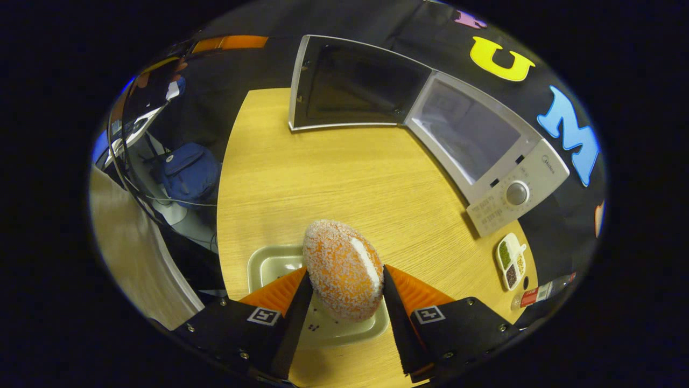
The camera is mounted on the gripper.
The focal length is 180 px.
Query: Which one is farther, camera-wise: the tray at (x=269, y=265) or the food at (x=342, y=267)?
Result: In terms of distance to the camera, between the tray at (x=269, y=265) and the food at (x=342, y=267) the larger belongs to the tray.
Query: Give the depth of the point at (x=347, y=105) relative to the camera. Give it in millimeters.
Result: In camera coordinates, the point at (x=347, y=105) has a depth of 326 mm.
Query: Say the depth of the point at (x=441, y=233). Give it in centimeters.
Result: The point at (x=441, y=233) sits 27.1 cm from the camera.
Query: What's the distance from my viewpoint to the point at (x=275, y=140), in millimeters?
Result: Relative to the camera, the point at (x=275, y=140) sits at a depth of 303 mm.
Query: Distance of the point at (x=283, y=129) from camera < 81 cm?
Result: Yes
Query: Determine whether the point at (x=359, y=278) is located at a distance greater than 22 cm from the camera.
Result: No
